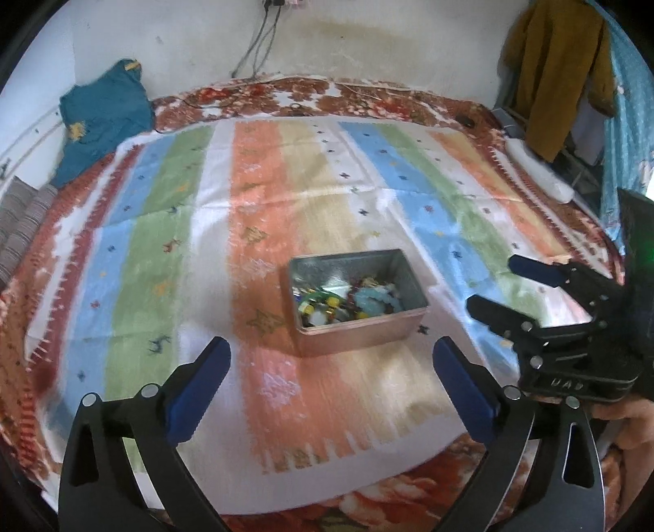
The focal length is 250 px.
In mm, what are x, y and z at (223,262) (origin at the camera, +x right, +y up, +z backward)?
(-143, 5, -328)

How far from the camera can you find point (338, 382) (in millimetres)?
247

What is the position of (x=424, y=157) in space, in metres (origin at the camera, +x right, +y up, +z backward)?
(0.273, 0.305, -0.622)

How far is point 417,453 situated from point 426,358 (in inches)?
4.61

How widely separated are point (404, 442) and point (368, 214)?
0.350m

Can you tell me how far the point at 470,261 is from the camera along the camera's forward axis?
39.3cm

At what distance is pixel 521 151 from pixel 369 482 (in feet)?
3.986

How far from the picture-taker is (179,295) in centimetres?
28.6

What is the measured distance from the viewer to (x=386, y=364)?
0.868 feet

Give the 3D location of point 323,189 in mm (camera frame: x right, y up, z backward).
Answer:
(-7, 141, -454)

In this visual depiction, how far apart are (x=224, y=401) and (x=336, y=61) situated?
115.0 centimetres

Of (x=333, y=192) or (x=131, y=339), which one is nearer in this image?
(x=131, y=339)

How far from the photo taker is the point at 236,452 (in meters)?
0.180

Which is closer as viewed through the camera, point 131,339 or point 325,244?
point 131,339

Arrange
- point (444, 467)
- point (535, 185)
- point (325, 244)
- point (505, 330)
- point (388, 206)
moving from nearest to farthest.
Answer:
point (505, 330) < point (444, 467) < point (325, 244) < point (388, 206) < point (535, 185)

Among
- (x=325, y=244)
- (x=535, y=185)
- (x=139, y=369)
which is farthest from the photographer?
(x=535, y=185)

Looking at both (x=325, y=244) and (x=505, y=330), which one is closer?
(x=505, y=330)

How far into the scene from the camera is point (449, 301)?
1.043 feet

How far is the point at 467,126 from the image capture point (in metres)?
0.859

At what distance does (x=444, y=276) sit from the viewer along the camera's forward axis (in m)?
0.358

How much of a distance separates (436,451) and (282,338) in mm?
207

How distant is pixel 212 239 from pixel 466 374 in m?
0.366

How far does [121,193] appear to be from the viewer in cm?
40.7
